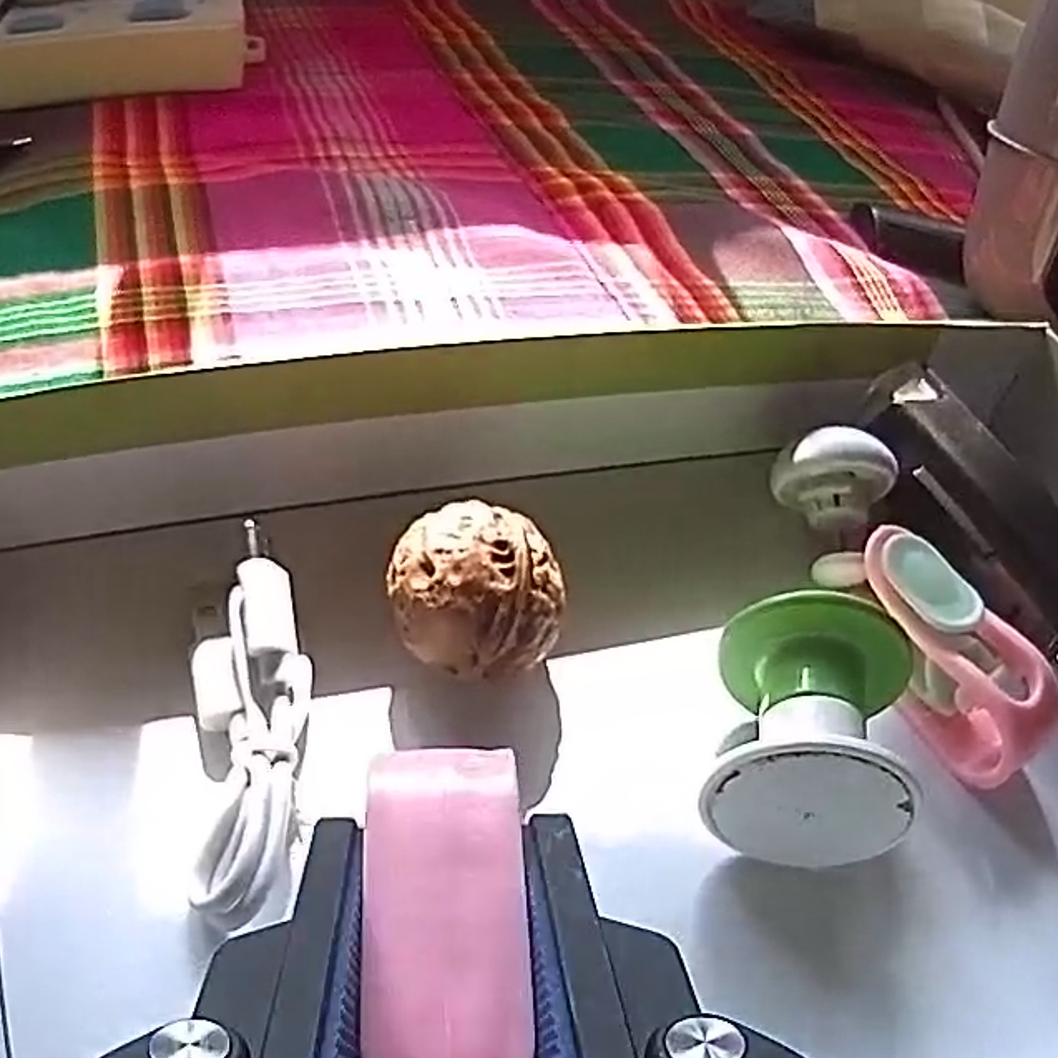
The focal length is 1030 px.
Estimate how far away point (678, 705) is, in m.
0.17
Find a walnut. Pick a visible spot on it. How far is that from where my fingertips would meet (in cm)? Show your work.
Where the fingertips would meet: at (437, 851), depth ≈ 13.1 cm
Walnut: at (472, 577), depth ≈ 15.5 cm
Ahead = object depth − fingertip depth = 15.5 − 13.1 = 2.4 cm
Right of the fingertips ≈ 0.5 cm
Down from the fingertips ≈ -3.6 cm
Distance = √(ahead² + right² + down²) = √(2.4² + 0.5² + (-3.6)²) = 4.4 cm
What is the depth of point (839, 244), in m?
0.29
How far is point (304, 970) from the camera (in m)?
0.09
